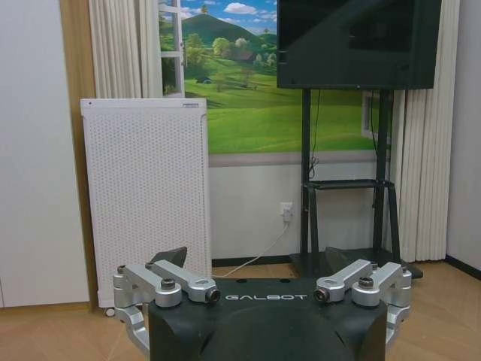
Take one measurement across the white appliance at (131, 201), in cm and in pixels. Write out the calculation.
Real size ≈ 55.6 cm
Edge pixels: (90, 203), (209, 198)
Apparent size = √((209 - 90)² + (203 - 198)²) = 119 px
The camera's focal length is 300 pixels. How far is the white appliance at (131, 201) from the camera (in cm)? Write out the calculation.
Depth = focal length · real size / apparent size = 300 · 55.6 / 119 = 140.2 cm
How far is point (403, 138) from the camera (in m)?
1.88
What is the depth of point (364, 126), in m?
1.97
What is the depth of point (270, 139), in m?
1.93
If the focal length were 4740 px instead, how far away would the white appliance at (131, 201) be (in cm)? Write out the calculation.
Depth = focal length · real size / apparent size = 4740 · 55.6 / 119 = 2214.7 cm
